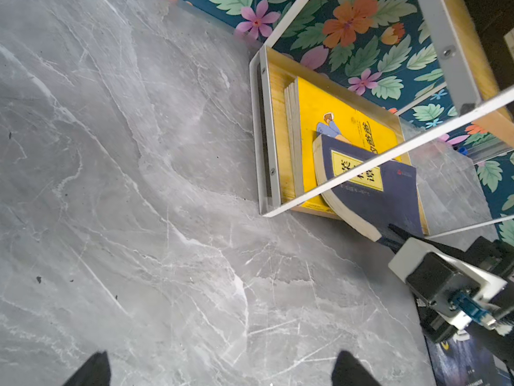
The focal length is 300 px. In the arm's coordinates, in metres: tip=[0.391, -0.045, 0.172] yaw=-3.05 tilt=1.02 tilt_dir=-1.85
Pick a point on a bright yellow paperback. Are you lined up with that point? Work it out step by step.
Bright yellow paperback: pixel (321, 115)
Where the gripper would land if it went straight down: (111, 363)
Offset right in the picture ≈ 0.190 m
Offset up in the picture ≈ 0.245 m
Picture right, in the arm's axes = (cos(yaw), sin(yaw)) = (cos(-3.05), sin(-3.05)) = (-0.996, -0.091)
Picture up, in the arm's axes = (-sin(yaw), cos(yaw)) = (0.091, -0.996)
Move = offset right * picture right + offset up * picture up = 0.190 * (-0.996, -0.091) + 0.245 * (0.091, -0.996) = (-0.167, -0.261) m
New position = tip + move = (0.391, -0.045) + (-0.167, -0.261) = (0.224, -0.306) m
Length of the move = sqrt((-0.167)^2 + (-0.261)^2) = 0.310 m
Lined up (within 0.02 m)? 0.310 >= 0.02, so no
